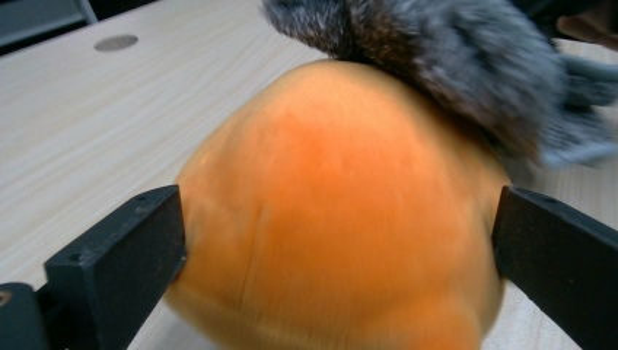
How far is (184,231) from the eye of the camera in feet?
0.28

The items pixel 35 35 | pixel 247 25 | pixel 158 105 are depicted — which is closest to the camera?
pixel 158 105

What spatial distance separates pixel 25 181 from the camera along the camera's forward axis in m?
0.21

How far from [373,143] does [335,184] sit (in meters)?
0.01

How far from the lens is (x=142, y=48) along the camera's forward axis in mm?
363

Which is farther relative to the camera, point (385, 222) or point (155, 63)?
point (155, 63)

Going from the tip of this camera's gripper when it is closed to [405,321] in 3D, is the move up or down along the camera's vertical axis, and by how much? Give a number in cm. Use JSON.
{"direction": "down", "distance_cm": 2.9}

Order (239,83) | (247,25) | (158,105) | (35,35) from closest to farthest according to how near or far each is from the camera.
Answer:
(158,105) < (239,83) < (247,25) < (35,35)

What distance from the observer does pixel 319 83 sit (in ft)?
0.28

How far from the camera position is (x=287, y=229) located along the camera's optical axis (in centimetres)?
7.8

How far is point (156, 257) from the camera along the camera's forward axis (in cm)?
7.0

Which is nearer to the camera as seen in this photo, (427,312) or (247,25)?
(427,312)

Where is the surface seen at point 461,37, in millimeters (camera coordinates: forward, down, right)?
(84, -37, 41)

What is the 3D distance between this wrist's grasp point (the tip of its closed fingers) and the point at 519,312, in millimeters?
110

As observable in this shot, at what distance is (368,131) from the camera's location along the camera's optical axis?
79 mm

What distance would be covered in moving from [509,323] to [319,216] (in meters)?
0.12

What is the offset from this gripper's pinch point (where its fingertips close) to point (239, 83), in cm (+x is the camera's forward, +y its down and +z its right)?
(18.7, -9.3, -7.5)

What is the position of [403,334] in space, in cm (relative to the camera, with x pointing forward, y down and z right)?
(7.6, 3.9, 2.3)

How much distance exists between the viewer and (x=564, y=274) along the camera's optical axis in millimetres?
65

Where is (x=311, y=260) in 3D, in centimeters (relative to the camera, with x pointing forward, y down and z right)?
(7.8, 2.1, 0.1)

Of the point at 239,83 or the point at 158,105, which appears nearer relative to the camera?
the point at 158,105

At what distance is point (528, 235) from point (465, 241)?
0.54 inches

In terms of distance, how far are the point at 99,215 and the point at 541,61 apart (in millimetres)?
225

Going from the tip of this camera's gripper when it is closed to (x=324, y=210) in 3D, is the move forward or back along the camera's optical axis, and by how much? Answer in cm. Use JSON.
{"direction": "back", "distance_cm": 3.5}

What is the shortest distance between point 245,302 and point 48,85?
352mm

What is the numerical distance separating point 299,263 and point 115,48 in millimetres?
400

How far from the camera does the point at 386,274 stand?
0.251ft
